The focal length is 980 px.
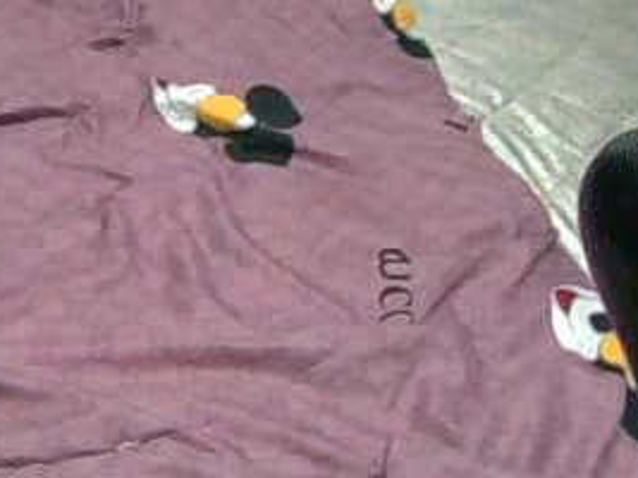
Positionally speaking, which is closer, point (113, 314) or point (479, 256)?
point (113, 314)

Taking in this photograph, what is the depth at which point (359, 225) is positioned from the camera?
28.70 inches

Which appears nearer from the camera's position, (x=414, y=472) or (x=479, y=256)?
(x=414, y=472)

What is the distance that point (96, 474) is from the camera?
0.503m

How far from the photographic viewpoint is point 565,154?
930mm

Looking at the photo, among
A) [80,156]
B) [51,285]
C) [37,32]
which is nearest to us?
[51,285]

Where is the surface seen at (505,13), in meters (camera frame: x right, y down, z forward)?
(0.220, -0.269, 1.166)

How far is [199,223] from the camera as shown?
0.693 m

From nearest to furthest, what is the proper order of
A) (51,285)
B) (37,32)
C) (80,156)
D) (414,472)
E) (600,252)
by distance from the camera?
(600,252)
(414,472)
(51,285)
(80,156)
(37,32)

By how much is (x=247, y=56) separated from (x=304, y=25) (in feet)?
0.316

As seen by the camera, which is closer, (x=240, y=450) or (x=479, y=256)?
(x=240, y=450)

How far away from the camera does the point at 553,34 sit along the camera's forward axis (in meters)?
1.153

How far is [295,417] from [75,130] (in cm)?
30.9

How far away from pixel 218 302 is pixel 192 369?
0.208 ft

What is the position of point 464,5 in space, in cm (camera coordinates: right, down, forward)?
(17.1, -27.6, 115.7)

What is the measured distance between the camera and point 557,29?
116.3 centimetres

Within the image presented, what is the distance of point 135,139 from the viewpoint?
0.754 m

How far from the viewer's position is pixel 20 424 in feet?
1.700

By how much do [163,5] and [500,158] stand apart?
1.132 ft

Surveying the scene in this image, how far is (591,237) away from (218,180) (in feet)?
2.094

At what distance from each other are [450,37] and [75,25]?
429 mm

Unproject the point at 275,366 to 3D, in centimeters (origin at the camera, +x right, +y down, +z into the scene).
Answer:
(-2.7, 7.6, 59.6)

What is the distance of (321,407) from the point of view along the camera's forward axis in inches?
22.89
